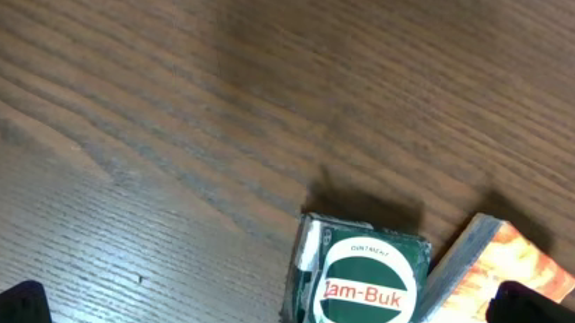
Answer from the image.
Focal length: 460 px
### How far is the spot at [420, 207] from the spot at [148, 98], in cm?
15.5

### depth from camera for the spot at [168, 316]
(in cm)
23.7

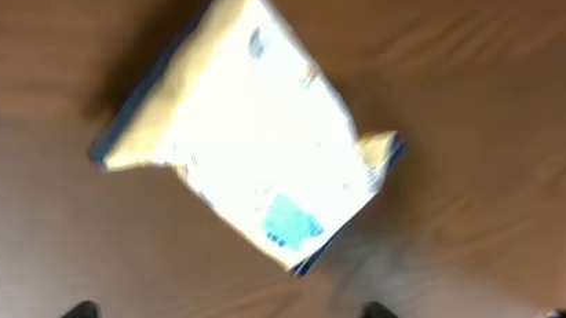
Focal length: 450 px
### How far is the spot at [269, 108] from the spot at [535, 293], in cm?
71.5

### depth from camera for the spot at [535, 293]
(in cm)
78.1

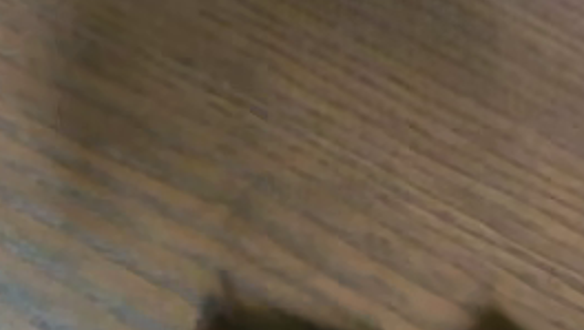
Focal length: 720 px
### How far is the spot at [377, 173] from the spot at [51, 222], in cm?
11.1

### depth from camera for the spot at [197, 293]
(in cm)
23.6

